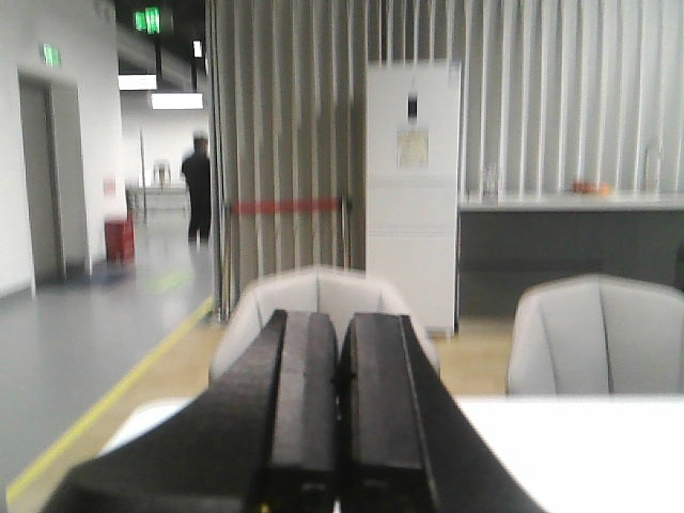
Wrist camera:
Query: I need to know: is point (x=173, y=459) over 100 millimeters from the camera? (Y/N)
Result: N
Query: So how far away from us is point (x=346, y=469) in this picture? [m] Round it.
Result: 0.07 meters
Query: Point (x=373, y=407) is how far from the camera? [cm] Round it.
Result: 8 centimeters
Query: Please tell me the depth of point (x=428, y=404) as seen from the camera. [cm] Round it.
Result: 8 centimeters
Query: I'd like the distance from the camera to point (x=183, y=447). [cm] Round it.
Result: 7 centimeters
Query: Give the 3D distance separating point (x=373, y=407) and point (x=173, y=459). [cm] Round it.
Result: 3 centimeters
